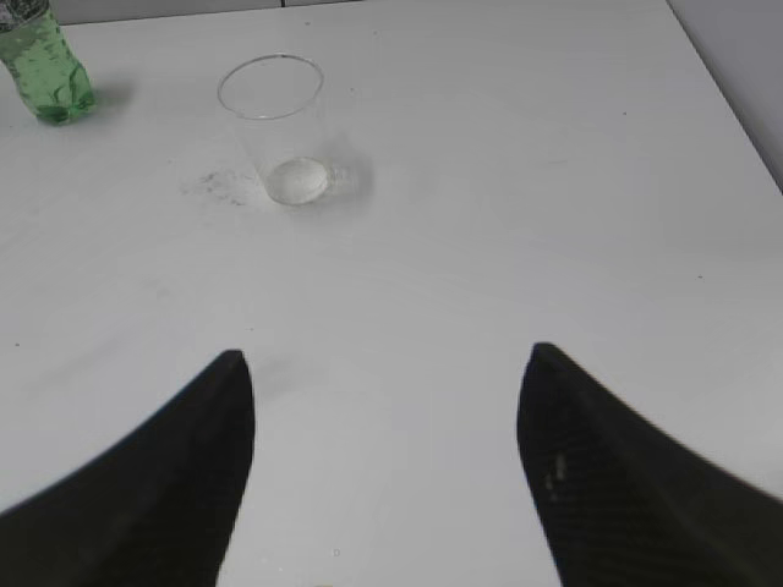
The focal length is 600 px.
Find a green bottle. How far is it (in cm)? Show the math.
Position in the image: (53, 82)
Endpoints: (12, 73), (66, 45)
Apparent size = sqrt((66 - 12)^2 + (73 - 45)^2) = 61 px
Physical size ≈ 5.0 cm
Distance from the camera = focal length * physical size / apparent size = 600 * 5.0 / 61 = 49.2 cm
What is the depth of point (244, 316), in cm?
40.4
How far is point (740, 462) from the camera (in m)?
0.33
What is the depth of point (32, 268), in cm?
44.3
